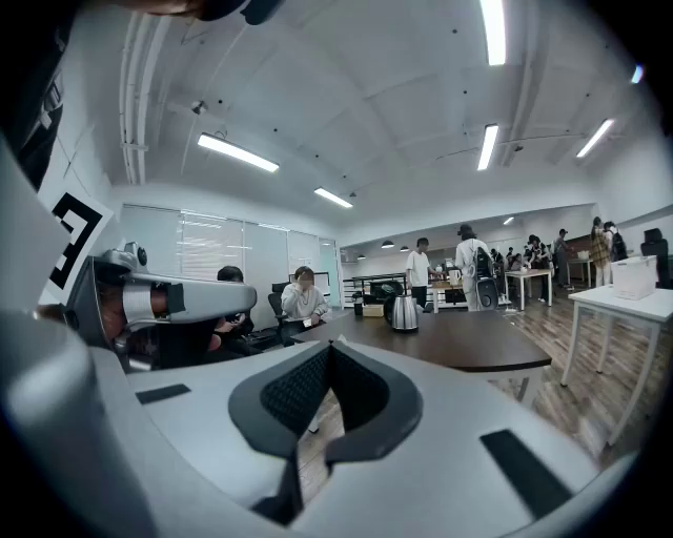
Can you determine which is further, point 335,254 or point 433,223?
point 335,254

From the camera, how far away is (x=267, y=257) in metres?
3.238

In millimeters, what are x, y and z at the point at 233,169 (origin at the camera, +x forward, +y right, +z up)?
(2694, -2121, 1980)

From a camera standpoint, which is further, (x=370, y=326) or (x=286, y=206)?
(x=286, y=206)

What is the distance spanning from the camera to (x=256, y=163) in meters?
1.989

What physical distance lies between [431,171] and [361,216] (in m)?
2.423

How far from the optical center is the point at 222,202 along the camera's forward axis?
264.5 centimetres

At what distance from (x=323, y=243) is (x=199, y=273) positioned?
3248mm

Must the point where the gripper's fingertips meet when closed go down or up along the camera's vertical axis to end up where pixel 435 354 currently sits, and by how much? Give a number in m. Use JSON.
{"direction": "down", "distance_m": 0.294}

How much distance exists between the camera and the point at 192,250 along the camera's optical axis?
7.107 ft

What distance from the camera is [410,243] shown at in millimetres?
5933

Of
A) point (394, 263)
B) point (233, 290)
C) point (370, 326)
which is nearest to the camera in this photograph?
point (233, 290)

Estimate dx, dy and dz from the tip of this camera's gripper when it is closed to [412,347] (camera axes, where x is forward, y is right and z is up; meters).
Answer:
(0.503, 0.344, -0.310)

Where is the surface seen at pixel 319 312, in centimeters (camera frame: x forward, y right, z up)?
(188.9, -20.2, -59.1)

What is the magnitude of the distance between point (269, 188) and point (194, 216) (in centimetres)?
187.2

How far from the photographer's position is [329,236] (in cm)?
495.3

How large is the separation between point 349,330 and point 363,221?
14.278 ft

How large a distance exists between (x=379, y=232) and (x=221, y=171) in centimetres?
422.9

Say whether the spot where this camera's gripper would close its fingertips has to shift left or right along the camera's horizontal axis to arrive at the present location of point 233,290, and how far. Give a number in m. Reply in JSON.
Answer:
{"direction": "left", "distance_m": 0.076}

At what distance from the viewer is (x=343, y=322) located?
3.872ft

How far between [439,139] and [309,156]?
2747mm

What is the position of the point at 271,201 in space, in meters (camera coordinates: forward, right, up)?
(3.526, -1.535, 1.523)

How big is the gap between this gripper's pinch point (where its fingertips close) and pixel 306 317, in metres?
1.819

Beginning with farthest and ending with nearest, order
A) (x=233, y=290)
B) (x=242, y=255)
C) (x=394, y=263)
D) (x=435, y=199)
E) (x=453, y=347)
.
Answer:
(x=394, y=263) > (x=435, y=199) > (x=242, y=255) > (x=453, y=347) > (x=233, y=290)

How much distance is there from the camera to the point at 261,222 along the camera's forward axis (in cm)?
323.8

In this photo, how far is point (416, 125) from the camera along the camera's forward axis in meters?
2.203

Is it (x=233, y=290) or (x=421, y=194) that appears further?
(x=421, y=194)
